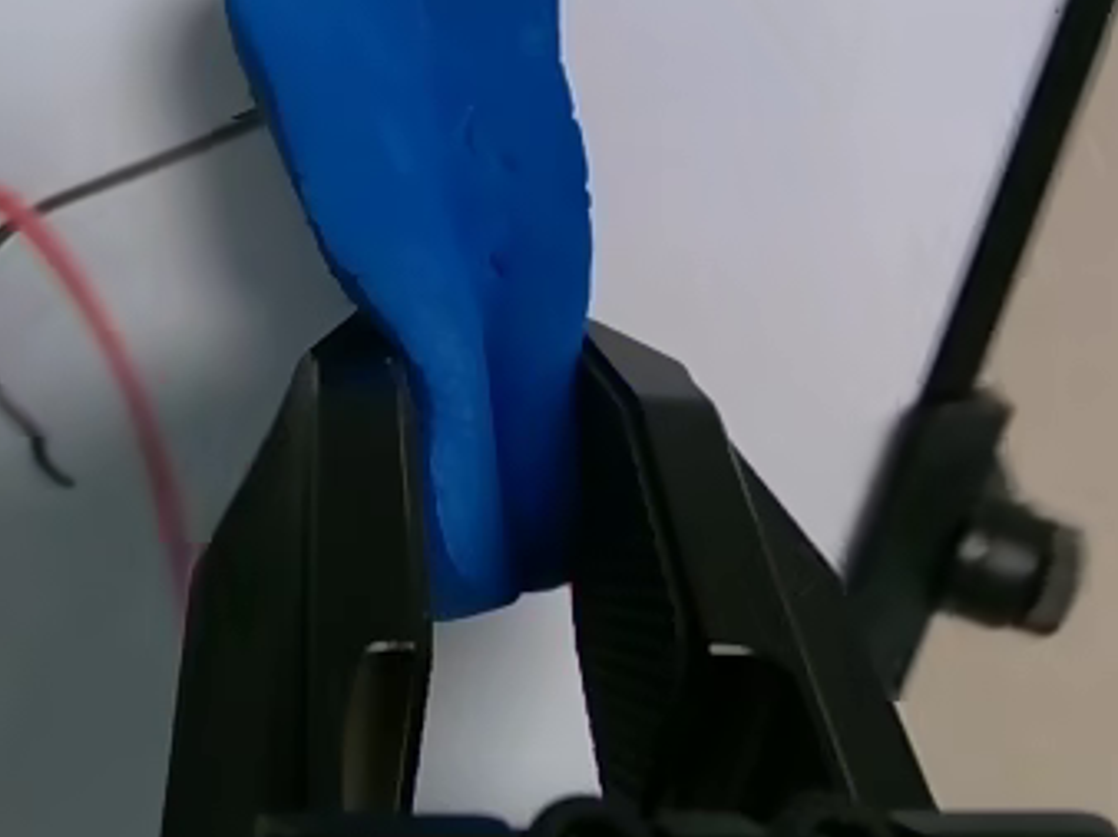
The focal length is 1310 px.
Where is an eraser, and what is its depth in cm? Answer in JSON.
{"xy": [428, 193], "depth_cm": 12.1}
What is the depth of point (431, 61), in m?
0.124
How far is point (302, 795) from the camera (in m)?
0.073
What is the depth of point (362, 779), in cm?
7.9
